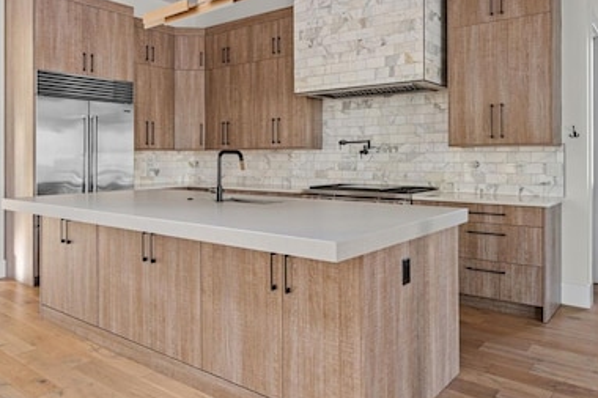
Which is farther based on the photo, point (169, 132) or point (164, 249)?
point (169, 132)

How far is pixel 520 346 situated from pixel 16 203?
10.6ft

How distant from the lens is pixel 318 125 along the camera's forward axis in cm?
533

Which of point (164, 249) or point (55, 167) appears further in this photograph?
point (55, 167)

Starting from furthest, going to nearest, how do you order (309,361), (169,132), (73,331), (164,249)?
(169,132)
(73,331)
(164,249)
(309,361)

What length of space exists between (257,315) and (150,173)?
442cm

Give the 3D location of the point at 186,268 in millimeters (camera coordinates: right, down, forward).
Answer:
(-553, 335, 2576)

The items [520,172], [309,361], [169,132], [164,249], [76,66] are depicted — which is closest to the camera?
[309,361]

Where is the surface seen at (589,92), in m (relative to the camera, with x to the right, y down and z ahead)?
(2.27, -0.84, 3.86)

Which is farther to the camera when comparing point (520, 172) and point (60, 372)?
point (520, 172)

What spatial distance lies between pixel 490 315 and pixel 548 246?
2.14 feet

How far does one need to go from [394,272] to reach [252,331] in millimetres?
678

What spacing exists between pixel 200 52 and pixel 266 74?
1.16m

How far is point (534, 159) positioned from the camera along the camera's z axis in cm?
405

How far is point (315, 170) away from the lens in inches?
218

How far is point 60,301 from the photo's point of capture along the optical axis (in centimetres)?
350

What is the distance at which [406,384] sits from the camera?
2234mm

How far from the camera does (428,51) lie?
13.2ft

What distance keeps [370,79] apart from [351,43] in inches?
15.6

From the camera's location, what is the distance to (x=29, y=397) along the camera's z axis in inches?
100

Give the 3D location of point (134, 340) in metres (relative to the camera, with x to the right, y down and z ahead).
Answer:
(-0.91, 0.77, 2.92)

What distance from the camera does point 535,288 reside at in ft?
11.7

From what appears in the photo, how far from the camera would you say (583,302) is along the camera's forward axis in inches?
154
